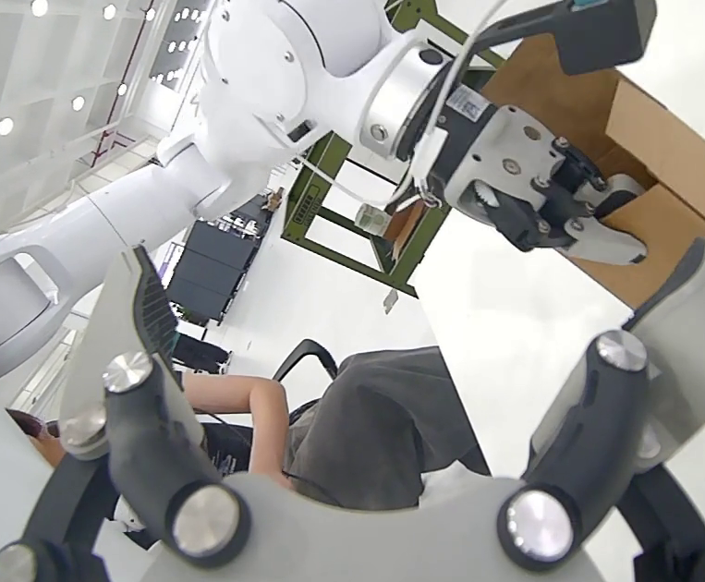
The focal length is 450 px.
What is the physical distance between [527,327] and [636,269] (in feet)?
0.679

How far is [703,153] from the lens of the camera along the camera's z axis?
234mm

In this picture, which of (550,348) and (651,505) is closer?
(651,505)

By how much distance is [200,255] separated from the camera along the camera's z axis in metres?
4.546

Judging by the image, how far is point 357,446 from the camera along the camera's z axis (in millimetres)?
756

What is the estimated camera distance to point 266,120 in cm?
28.2

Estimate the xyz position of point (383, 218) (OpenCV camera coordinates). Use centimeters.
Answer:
(8.7, -20.9, 124.0)

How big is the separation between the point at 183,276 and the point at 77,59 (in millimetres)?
2831

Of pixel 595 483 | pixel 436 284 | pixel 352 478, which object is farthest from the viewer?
pixel 352 478

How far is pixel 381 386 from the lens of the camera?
738mm

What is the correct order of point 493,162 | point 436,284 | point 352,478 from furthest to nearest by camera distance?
point 352,478 → point 436,284 → point 493,162

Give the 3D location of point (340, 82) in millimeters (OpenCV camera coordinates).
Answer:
(-8, -114, 229)

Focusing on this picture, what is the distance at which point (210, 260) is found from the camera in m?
4.563

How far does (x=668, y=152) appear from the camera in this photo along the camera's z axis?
0.220m

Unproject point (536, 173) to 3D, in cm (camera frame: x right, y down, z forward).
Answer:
(10.4, -6.6, 23.3)

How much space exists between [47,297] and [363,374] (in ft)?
1.477

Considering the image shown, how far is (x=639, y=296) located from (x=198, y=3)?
6245 mm

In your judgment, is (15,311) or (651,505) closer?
(651,505)

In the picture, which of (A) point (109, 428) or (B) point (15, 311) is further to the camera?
(B) point (15, 311)

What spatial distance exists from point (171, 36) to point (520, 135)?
626.8cm

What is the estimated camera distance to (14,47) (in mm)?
3962

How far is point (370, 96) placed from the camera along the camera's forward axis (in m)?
0.226

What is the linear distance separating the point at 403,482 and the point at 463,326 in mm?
338
